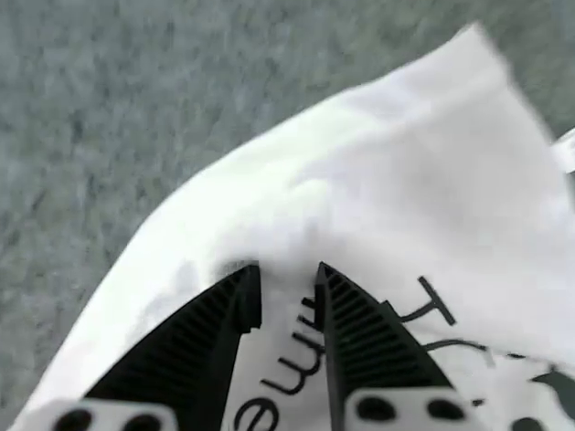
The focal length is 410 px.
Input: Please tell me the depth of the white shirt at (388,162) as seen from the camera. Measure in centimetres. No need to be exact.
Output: 14 centimetres
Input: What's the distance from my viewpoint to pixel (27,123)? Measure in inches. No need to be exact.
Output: 5 inches
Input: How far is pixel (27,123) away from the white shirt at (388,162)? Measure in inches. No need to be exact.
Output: 4 inches
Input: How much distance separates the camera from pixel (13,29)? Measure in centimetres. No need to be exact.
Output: 12 centimetres
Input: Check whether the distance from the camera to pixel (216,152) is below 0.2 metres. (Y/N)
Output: Y
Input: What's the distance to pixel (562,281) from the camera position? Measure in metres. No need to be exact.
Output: 0.15 metres
